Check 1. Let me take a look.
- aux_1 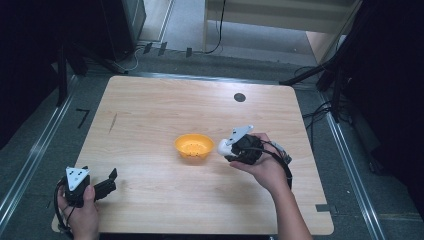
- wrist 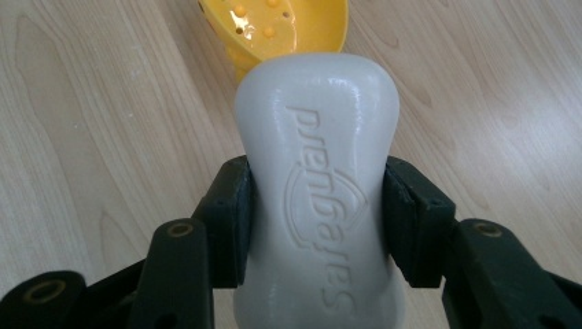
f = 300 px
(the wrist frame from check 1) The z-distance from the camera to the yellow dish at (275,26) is 19cm.
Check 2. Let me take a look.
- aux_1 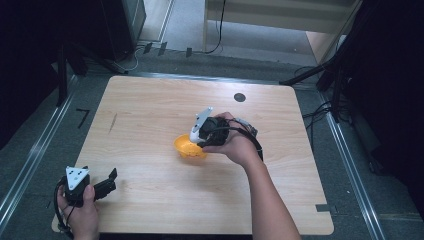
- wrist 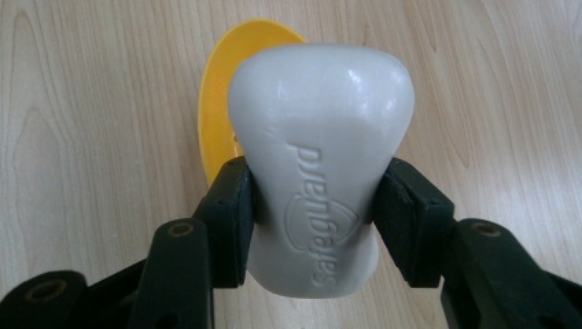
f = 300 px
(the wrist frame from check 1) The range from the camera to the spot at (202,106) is 18cm.
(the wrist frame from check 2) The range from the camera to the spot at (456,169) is 23cm.
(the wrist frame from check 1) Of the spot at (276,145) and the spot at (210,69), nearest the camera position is the spot at (276,145).
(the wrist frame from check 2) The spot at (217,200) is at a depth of 7cm.
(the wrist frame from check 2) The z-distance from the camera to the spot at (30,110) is 17cm.
